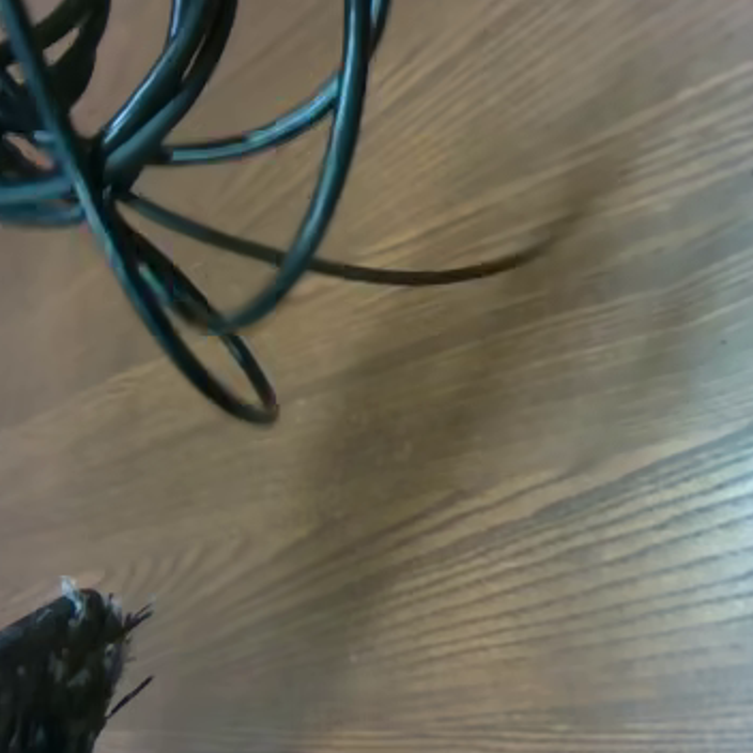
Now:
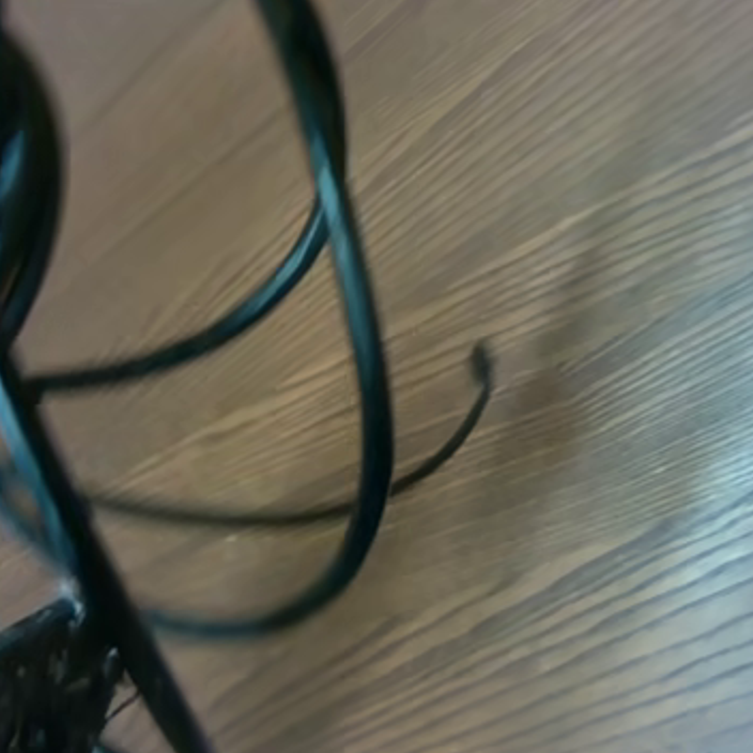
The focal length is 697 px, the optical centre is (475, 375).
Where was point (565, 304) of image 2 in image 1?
[673, 185]
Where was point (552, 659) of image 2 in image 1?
[617, 549]
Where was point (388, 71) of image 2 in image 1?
out of view
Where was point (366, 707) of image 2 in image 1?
[423, 574]
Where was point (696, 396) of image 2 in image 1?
out of view
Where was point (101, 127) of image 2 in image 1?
out of view
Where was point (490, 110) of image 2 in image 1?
out of view
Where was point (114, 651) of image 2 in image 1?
on the gripper
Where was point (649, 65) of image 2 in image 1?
out of view
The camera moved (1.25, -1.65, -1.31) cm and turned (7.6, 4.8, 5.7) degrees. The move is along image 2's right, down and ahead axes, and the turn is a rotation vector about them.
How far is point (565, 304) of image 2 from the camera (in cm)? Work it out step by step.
Same point in image 1: (673, 185)
Lens distortion: small
Corrected for the turn = (673, 185) rotated by (-7.6, -4.8, -5.7) degrees = (592, 269)
Disparity in y = 269 - 304 = -35 px
Pixels from centre = 269 - 375 = -106 px
Depth = (focal length * move down - pixels from centre * move ahead) / disparity = (697 * (-1.65) - (-106) * (-1.31)) / (-35) = (-1150.05 - 138.86) / (-35) = -1288.91 / (-35) = 36.8 cm
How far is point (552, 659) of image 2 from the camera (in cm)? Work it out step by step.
Same point in image 1: (617, 549)
Lens distortion: small
Corrected for the turn = (617, 549) rotated by (-7.6, -4.8, -5.7) degrees = (583, 635)
Disparity in x = 583 - 552 = 31 px
Pixels from centre = 583 - 475 = 108 px
Depth = (focal length * move right - pixels from centre * move ahead) / disparity = (697 * 1.25 - 108 * (-1.31)) / 31 = (871.25 - (-141.48)) / 31 = 1012.73 / 31 = 32.7 cm
